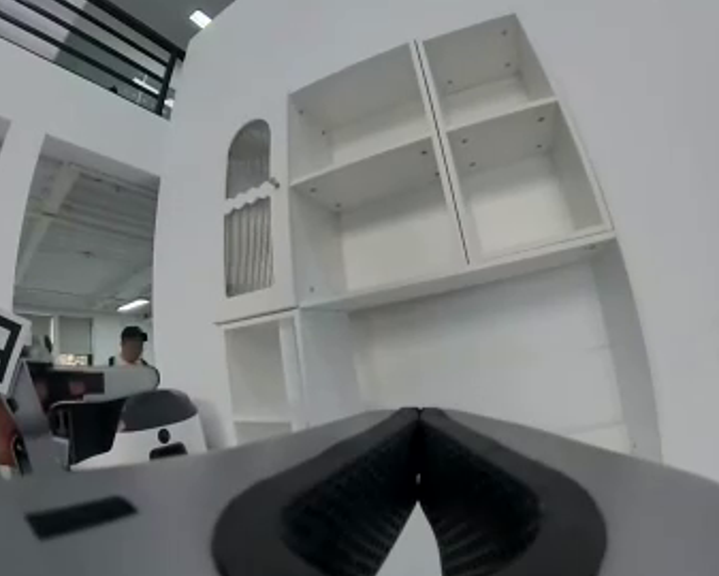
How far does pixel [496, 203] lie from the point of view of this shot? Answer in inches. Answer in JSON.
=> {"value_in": 31.9}
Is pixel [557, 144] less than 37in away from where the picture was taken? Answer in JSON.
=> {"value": true}
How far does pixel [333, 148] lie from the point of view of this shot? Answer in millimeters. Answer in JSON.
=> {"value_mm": 1078}
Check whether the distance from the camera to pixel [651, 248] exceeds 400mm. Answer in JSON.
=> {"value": true}
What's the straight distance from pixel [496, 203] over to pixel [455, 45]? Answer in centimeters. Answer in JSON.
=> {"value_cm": 45.8}
